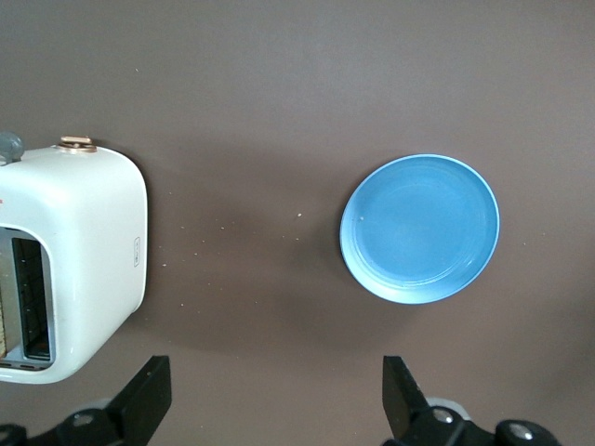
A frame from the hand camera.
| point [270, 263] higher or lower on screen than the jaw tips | higher |
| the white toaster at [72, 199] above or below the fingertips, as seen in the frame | above |
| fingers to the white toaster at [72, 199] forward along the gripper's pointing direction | 158 millimeters |
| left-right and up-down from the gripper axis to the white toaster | left: 191 millimeters; up: 73 millimeters |
